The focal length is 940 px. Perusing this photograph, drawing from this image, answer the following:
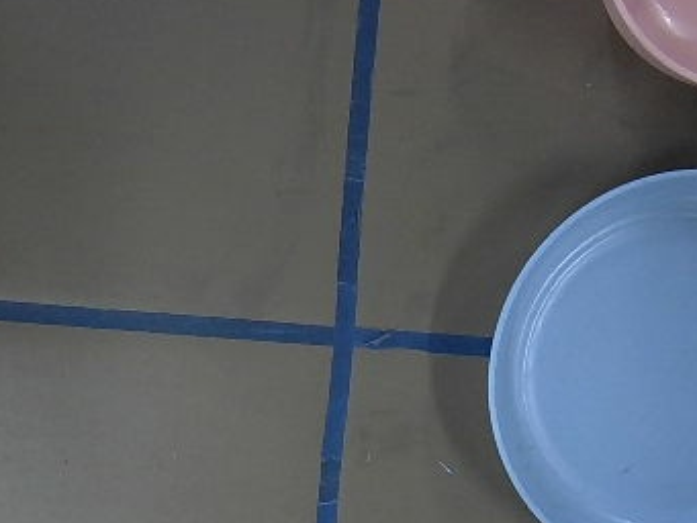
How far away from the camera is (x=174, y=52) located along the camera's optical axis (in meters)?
0.465

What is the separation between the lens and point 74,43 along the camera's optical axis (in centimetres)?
46.2

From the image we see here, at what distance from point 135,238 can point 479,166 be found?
0.173 m

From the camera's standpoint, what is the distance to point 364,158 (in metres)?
0.471

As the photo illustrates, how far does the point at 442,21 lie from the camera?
18.59 inches

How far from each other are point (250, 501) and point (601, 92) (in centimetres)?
26.9

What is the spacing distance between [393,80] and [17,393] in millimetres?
241

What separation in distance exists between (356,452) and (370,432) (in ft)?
0.042

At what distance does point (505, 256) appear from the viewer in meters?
0.476

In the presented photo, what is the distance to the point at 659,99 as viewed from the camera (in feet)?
1.572

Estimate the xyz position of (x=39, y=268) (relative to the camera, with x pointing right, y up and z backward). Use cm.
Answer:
(-15.1, -0.4, -46.1)

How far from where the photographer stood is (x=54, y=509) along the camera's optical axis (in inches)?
18.22

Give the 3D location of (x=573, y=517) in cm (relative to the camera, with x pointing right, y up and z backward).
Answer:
(11.3, -12.8, -46.6)

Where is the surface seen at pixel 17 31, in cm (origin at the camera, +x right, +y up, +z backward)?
(-15.9, 11.0, -46.0)

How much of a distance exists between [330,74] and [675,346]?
0.720 feet

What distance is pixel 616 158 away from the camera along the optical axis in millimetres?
478

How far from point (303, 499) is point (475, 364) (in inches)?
4.35

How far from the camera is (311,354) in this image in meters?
0.470
